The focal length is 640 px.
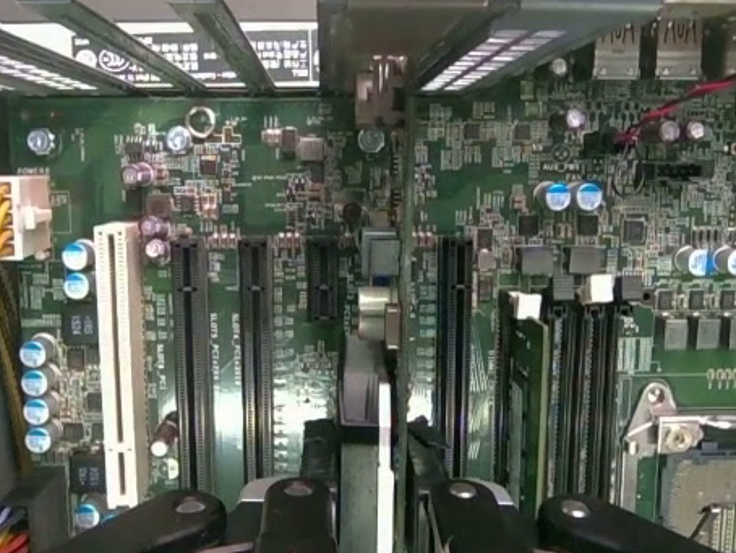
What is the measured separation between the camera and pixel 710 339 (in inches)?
8.06

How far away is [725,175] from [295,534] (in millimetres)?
179

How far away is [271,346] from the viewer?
20.2cm

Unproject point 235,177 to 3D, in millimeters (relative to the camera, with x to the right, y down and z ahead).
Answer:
(-41, -30, 193)

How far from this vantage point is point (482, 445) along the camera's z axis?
0.694 feet

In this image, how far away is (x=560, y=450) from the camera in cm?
21.2

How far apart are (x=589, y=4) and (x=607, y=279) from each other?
4.58 inches

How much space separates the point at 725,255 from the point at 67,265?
0.201m

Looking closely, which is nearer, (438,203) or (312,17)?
(312,17)

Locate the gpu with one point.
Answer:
(368, 388)

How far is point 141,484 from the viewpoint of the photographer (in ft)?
0.648

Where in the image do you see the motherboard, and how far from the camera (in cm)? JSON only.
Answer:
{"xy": [308, 190], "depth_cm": 19.5}

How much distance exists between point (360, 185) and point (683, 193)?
0.334 ft

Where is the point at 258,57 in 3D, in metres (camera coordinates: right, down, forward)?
(-0.024, -0.047, 0.133)

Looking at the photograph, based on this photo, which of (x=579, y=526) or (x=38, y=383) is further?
(x=38, y=383)

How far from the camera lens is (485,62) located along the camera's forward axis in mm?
132

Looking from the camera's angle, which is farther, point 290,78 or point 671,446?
point 671,446

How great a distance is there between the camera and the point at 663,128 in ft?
0.615

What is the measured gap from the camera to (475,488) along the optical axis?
11.1 centimetres
